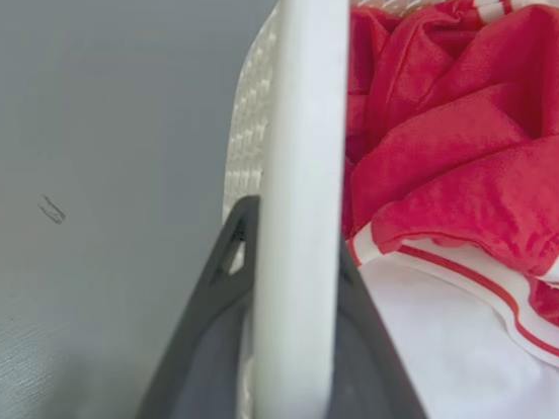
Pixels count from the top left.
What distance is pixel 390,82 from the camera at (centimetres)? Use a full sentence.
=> Pixel 390,82 lies at roughly 20.5 cm from the camera.
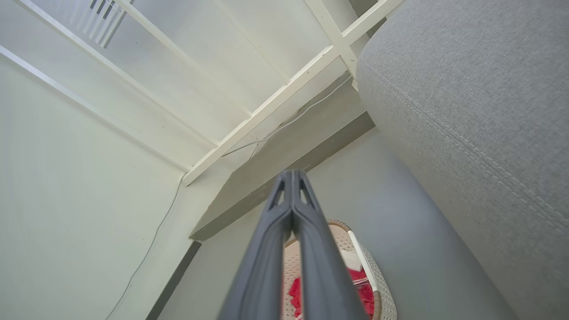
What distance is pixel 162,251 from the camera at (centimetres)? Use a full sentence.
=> Pixel 162,251 lies at roughly 95.7 cm from the camera.
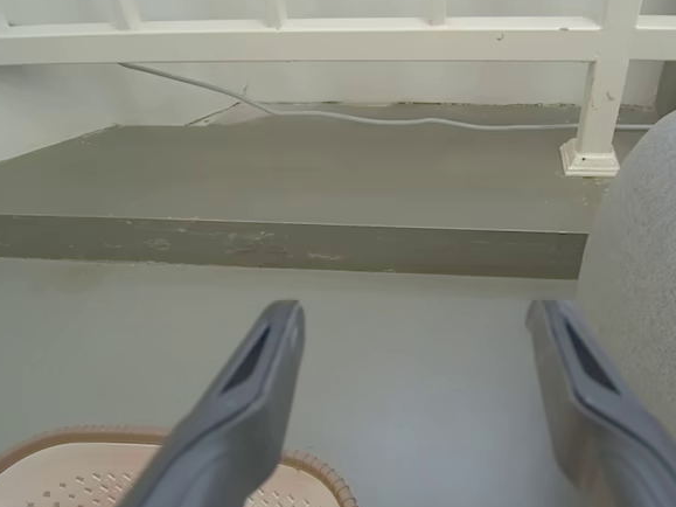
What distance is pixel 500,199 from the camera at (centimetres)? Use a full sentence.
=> Pixel 500,199 lies at roughly 70.1 cm from the camera.
